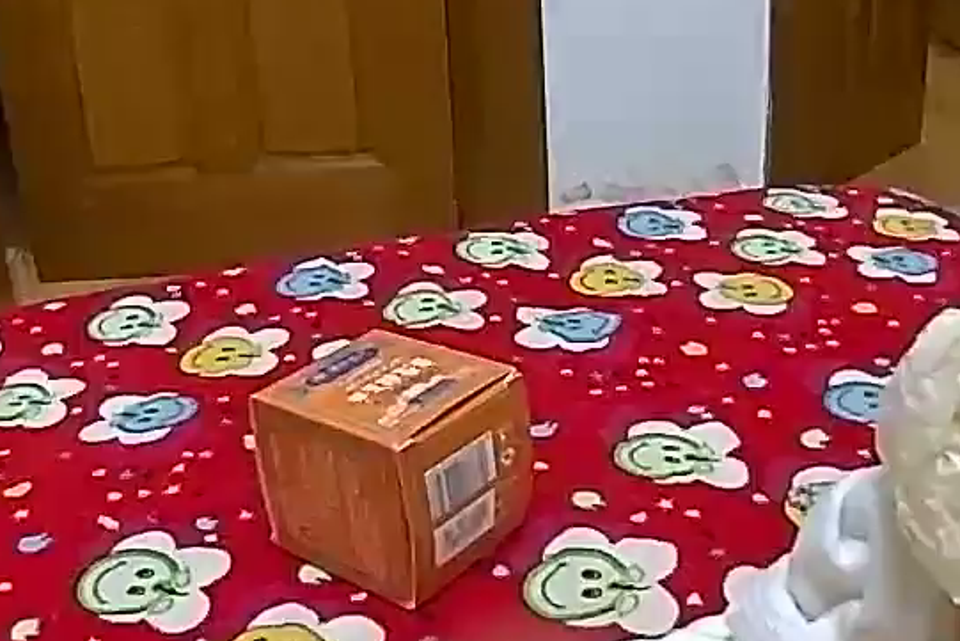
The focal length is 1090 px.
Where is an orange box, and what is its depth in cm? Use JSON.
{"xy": [396, 446], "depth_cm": 22.9}
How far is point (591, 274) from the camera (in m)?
0.412
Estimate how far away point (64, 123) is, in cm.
176.2
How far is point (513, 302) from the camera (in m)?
0.393
